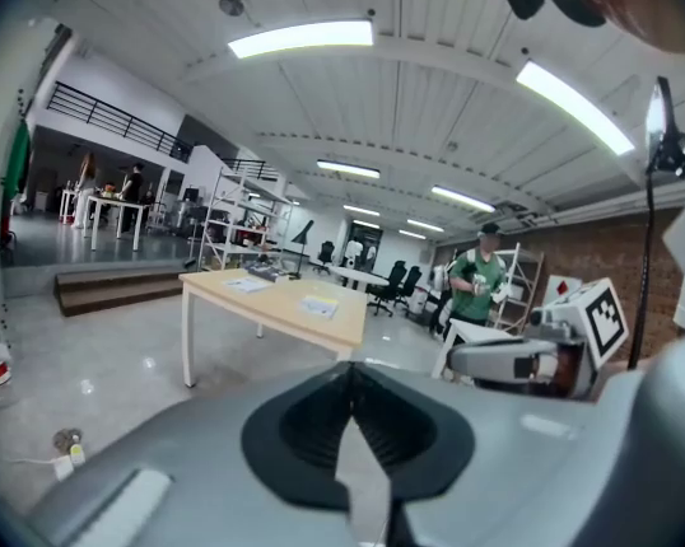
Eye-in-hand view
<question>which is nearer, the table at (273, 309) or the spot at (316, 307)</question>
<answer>table</answer>
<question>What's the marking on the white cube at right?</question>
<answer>It has a black-and-white square marker pattern, like a fiducial tag.</answer>
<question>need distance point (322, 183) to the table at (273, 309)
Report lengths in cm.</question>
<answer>497</answer>
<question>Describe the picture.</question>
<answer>A wide-angle view of a large workshop-like room with tables, office chairs, shelving, long ceiling lights and several people, with grey robot-like equipment in the foreground.</answer>
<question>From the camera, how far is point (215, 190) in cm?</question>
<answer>281</answer>
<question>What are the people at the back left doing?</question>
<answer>They seem to be standing and working at a table on the raised floor.</answer>
